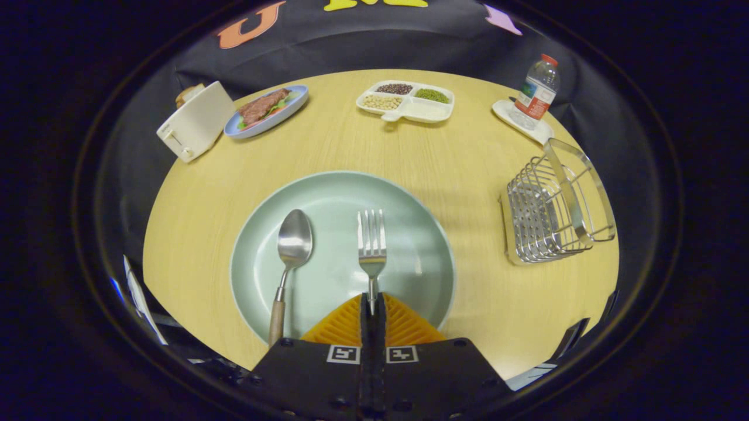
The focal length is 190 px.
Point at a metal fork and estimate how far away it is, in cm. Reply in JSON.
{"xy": [371, 242], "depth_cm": 16.2}
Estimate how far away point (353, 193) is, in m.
0.180
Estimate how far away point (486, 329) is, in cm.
12.2
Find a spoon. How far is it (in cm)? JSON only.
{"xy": [291, 251], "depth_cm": 15.5}
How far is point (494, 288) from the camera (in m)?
0.141
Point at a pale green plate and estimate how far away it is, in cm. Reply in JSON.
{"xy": [409, 199], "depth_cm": 16.1}
